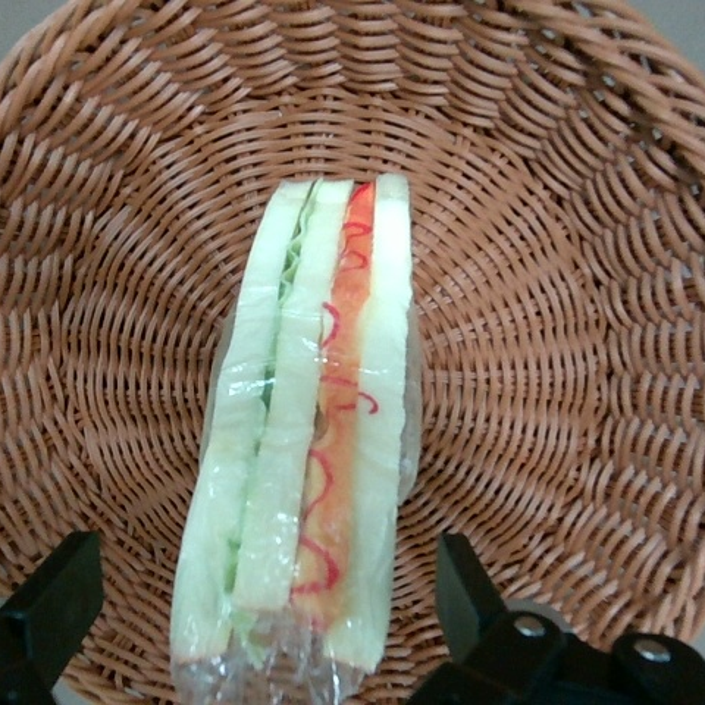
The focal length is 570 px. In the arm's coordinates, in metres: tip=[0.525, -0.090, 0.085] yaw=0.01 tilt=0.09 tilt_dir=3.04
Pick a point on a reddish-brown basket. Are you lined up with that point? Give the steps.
Reddish-brown basket: pixel (605, 323)
Spot straight below the gripper: (273, 542)
Gap right in the image ≈ 0.117 m
Gap up in the image ≈ 0.056 m
Image right, in the arm's axes = (cos(yaw), sin(yaw)) = (cos(0.01), sin(0.01)) = (1.000, 0.010)
Image up, in the arm's axes = (-sin(yaw), cos(yaw)) = (-0.010, 1.000)
Move = gap right * image right + gap up * image up = 0.117 * (1.000, 0.010) + 0.056 * (-0.010, 1.000) = (0.116, 0.057) m
New position = tip + move = (0.525, -0.090) + (0.116, 0.057) = (0.641, -0.033) m
Length of the move = sqrt(0.116^2 + 0.057^2) = 0.129 m
Lined up (within 0.02 m)? 0.129 >= 0.02, so no
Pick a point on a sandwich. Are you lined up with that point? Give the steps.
Sandwich: pixel (309, 426)
Spot straight below the gripper: (273, 542)
Gap right in the image ≈ 0.012 m
Gap up in the image ≈ 0.039 m
Image right, in the arm's axes = (cos(yaw), sin(yaw)) = (cos(0.01), sin(0.01)) = (1.000, 0.010)
Image up, in the arm's axes = (-sin(yaw), cos(yaw)) = (-0.010, 1.000)
Move = gap right * image right + gap up * image up = 0.012 * (1.000, 0.010) + 0.039 * (-0.010, 1.000) = (0.012, 0.039) m
New position = tip + move = (0.525, -0.090) + (0.012, 0.039) = (0.537, -0.051) m
Length of the move = sqrt(0.012^2 + 0.039^2) = 0.041 m
Lined up (within 0.02 m)? 0.041 >= 0.02, so no
